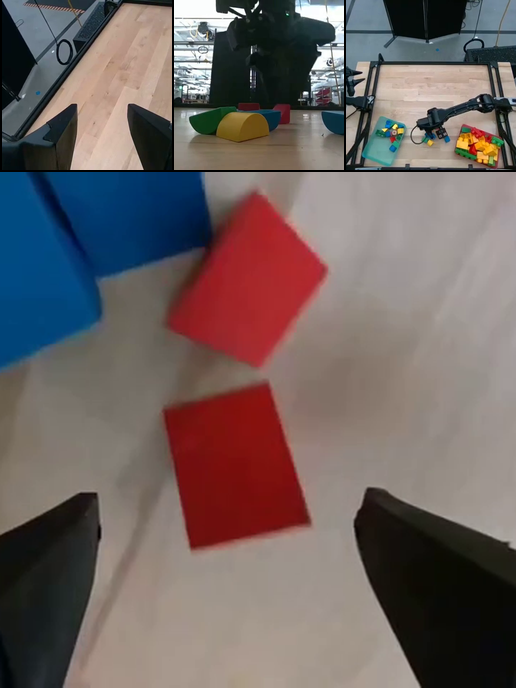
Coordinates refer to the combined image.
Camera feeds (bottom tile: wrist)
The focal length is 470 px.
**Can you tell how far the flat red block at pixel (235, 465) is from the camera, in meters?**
~0.121 m

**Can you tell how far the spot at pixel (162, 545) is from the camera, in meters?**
~0.146 m

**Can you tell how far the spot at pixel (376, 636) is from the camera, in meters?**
~0.174 m

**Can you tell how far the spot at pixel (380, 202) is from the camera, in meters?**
~0.122 m

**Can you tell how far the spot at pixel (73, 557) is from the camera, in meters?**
~0.082 m

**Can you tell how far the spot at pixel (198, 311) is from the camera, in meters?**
~0.114 m

